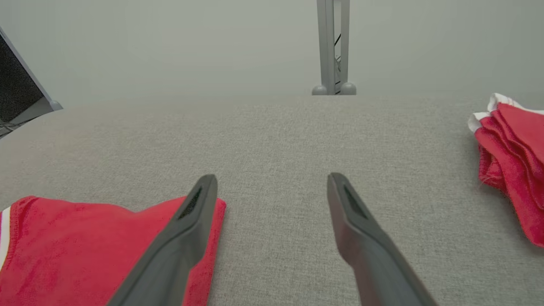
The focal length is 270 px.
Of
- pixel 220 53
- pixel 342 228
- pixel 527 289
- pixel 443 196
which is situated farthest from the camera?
pixel 220 53

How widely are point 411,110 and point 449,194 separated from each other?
6.10 inches

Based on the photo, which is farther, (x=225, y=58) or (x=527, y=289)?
(x=225, y=58)

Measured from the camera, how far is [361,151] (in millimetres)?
305

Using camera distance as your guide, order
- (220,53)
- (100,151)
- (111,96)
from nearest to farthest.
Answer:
(100,151) < (220,53) < (111,96)

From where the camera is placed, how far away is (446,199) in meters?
0.24

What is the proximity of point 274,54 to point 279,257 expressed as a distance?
1.935 ft

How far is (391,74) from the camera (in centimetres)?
67.9

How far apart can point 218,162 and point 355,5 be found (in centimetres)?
50.0

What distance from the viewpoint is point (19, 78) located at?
4.614 ft

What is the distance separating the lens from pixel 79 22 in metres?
0.76

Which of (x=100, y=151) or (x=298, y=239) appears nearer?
(x=298, y=239)

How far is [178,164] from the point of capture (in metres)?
0.34

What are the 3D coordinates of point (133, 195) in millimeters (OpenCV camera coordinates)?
(-157, 48, 305)

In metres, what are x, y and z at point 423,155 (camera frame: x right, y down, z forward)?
(0.157, 0.002, 0.287)

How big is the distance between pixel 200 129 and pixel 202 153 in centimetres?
6.6

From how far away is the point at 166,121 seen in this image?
0.44m

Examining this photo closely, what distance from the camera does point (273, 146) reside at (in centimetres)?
33.6

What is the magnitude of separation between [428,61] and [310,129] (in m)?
0.46

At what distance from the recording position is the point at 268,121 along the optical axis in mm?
388

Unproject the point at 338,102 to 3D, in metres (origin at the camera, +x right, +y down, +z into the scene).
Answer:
(0.100, -0.076, 0.417)

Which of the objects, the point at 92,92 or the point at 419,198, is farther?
the point at 92,92

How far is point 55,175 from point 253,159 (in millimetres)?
286
